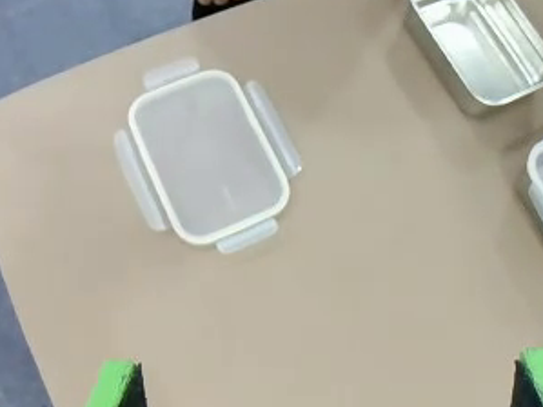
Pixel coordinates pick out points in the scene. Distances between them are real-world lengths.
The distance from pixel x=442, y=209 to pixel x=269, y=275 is 20.2 cm.
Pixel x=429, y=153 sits 72.5 cm from the camera.
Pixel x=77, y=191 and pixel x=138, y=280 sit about 11.9 cm from each other.
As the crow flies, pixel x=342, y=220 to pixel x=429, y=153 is 13.1 cm.
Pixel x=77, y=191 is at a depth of 68.6 cm.
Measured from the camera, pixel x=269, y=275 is 66.8 cm away.
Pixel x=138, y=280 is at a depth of 65.9 cm.
